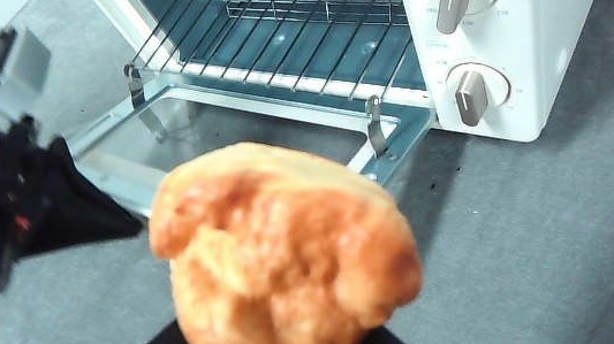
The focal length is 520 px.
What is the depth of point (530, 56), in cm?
27.8
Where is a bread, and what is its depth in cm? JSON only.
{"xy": [281, 276], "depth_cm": 8.4}
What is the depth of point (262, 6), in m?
0.55
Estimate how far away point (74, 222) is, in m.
0.36
